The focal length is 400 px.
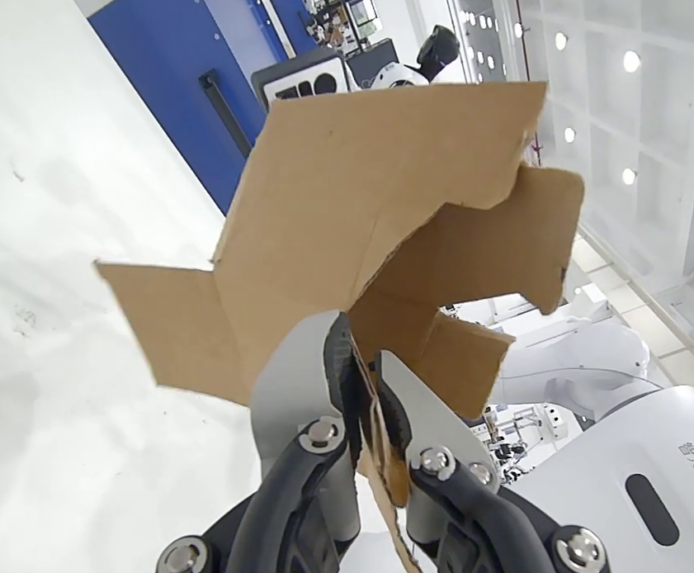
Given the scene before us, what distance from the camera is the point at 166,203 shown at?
565 mm

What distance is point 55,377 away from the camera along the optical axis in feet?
1.031

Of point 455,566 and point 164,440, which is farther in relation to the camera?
point 164,440

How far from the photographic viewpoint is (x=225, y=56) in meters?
0.671

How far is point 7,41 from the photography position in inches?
16.46

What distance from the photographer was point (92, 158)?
0.470 metres

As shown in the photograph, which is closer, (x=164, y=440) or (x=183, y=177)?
(x=164, y=440)

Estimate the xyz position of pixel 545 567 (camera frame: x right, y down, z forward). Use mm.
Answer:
(33, 46, 55)

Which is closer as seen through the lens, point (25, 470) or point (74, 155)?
point (25, 470)

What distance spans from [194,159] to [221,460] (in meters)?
0.507

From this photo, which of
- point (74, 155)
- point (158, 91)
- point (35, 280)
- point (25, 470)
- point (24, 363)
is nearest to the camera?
point (25, 470)

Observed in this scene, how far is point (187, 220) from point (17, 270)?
284 mm

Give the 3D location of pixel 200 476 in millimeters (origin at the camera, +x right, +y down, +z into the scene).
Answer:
(-154, 196, 399)

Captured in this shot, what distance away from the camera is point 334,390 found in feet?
0.333

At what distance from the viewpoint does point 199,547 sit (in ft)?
0.220

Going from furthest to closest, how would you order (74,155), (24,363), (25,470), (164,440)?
(74,155) > (164,440) > (24,363) > (25,470)

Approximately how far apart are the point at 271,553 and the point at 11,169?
43.1 cm

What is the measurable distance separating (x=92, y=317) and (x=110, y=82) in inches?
13.55

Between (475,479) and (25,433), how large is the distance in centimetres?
32.4

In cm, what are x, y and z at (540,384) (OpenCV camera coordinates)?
(28.0, 13.9, 53.3)

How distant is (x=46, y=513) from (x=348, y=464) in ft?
0.953

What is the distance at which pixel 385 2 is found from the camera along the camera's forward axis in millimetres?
6193

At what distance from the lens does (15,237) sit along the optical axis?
1.118ft
